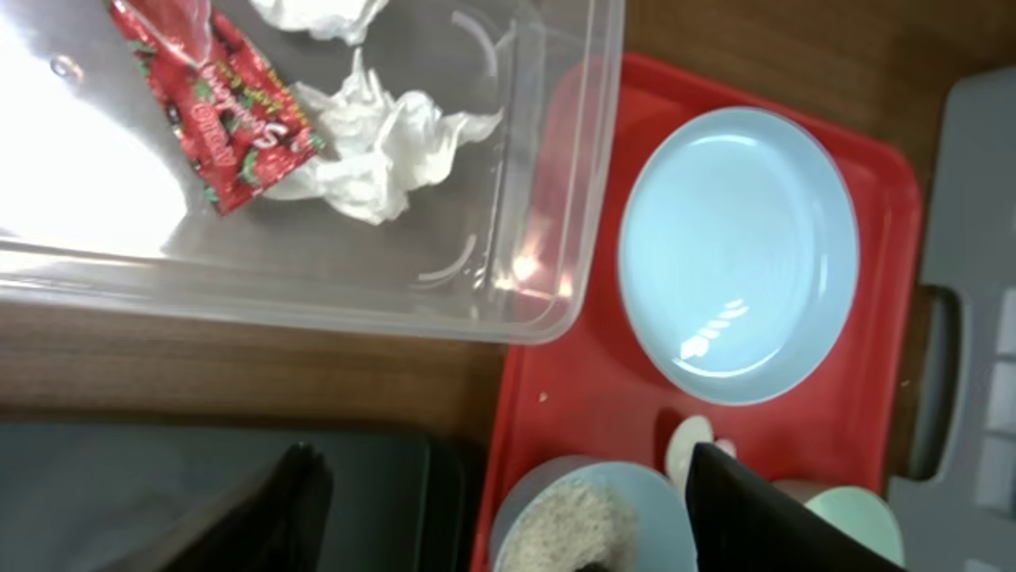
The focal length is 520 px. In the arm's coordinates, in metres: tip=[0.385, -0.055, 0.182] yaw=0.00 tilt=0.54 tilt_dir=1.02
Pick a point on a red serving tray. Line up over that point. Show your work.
Red serving tray: pixel (591, 404)
Where the gripper would land: (401, 348)
Offset right in the picture ~ 0.113 m
Offset up in the picture ~ -0.037 m
Picture right, in the arm's axes = (cos(yaw), sin(yaw)) = (cos(0.00), sin(0.00)) = (1.000, 0.000)
Picture up, in the arm's axes = (-sin(yaw), cos(yaw)) = (0.000, 1.000)
Move = offset right * picture right + offset up * picture up = 0.113 * (1.000, 0.000) + (-0.037) * (0.000, 1.000) = (0.113, -0.037) m
Goal = tip + move = (0.385, -0.055) + (0.113, -0.037) = (0.498, -0.092) m
Distance to move = sqrt(0.113**2 + (-0.037)**2) = 0.119 m
Lined up before the move (within 0.02 m)? 0.119 >= 0.02, so no
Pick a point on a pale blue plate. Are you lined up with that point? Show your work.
Pale blue plate: pixel (738, 228)
Where the gripper would land: (401, 348)
Offset right in the picture ~ 0.219 m
Offset up in the picture ~ 0.073 m
Picture right, in the arm's axes = (cos(yaw), sin(yaw)) = (cos(0.00), sin(0.00)) = (1.000, 0.000)
Picture up, in the arm's axes = (-sin(yaw), cos(yaw)) = (0.000, 1.000)
Move = offset right * picture right + offset up * picture up = 0.219 * (1.000, 0.000) + 0.073 * (0.000, 1.000) = (0.219, 0.073) m
Goal = tip + move = (0.385, -0.055) + (0.219, 0.073) = (0.604, 0.018) m
Distance to move = sqrt(0.219**2 + 0.073**2) = 0.231 m
Lined up (within 0.02 m)? 0.231 >= 0.02, so no
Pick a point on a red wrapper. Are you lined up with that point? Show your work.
Red wrapper: pixel (238, 119)
Where the gripper would land: (401, 348)
Offset right in the picture ~ -0.073 m
Offset up in the picture ~ 0.105 m
Picture right, in the arm's axes = (cos(yaw), sin(yaw)) = (cos(0.00), sin(0.00)) = (1.000, 0.000)
Picture up, in the arm's axes = (-sin(yaw), cos(yaw)) = (0.000, 1.000)
Move = offset right * picture right + offset up * picture up = -0.073 * (1.000, 0.000) + 0.105 * (0.000, 1.000) = (-0.073, 0.105) m
Goal = tip + move = (0.385, -0.055) + (-0.073, 0.105) = (0.312, 0.050) m
Distance to move = sqrt((-0.073)**2 + 0.105**2) = 0.128 m
Lined up (within 0.02 m)? 0.128 >= 0.02, so no
